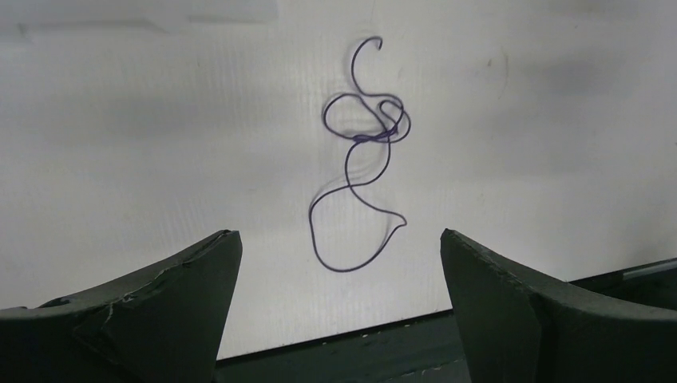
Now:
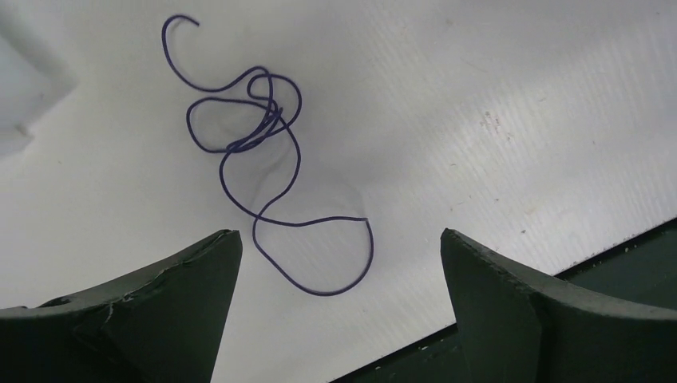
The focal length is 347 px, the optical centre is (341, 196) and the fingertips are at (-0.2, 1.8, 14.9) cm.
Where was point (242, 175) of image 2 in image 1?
[352, 158]
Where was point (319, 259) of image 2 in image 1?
[347, 239]
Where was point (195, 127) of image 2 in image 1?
[332, 108]
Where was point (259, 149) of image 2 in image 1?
[364, 146]
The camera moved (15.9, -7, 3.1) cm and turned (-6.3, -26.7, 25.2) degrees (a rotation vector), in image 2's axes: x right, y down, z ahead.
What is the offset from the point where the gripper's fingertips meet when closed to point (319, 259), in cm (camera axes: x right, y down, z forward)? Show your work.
Match in image 1: (347, 239)
Lens distortion: small
With the camera's turn undone = (347, 239) rotated by (6.3, 26.7, -25.2) degrees = (529, 158)
Disparity in x = 529 - 319 = 210 px
Pixels from centre = 529 - 341 = 188 px
Depth = (focal length · move right - pixels from centre · move ahead) / disparity = (347 · 15.9 - 188 · 3.1) / 210 = (5517.3 - 582.8) / 210 = 4934.5 / 210 = 23.5 cm
Right of the camera = (x - centre x) · depth / focal length = (319 - 341) · 23.5 / 347 = -1.5 cm
Down from the camera = (y - centre y) · depth / focal length = (259 - 196) · 23.5 / 347 = 4.3 cm
Offset = (right, down, depth) - fingertips = (-1.5, 4.3, 23.5) - (-0.2, 1.8, 14.9) = (-1.3, 2.5, 8.6) cm
Would closing now pinch that exact spot? no
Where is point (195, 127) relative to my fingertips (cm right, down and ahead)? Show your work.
Match in image 1: (332, 108)
Lens distortion: small
With the camera's turn undone = (332, 108) rotated by (6.3, 26.7, -25.2) degrees = (449, 34)
Disparity in x = 449 - 195 = 254 px
Pixels from centre = 449 - 341 = 108 px
Depth = (focal length · move right - pixels from centre · move ahead) / disparity = (347 · 15.9 - 108 · 3.1) / 254 = (5517.3 - 334.8) / 254 = 5182.5 / 254 = 20.4 cm
Right of the camera = (x - centre x) · depth / focal length = (195 - 341) · 20.4 / 347 = -8.6 cm
Down from the camera = (y - centre y) · depth / focal length = (127 - 196) · 20.4 / 347 = -4.1 cm
Offset = (right, down, depth) - fingertips = (-8.6, -4.1, 20.4) - (-0.2, 1.8, 14.9) = (-8.4, -5.9, 5.5) cm
Would closing now pinch that exact spot? no
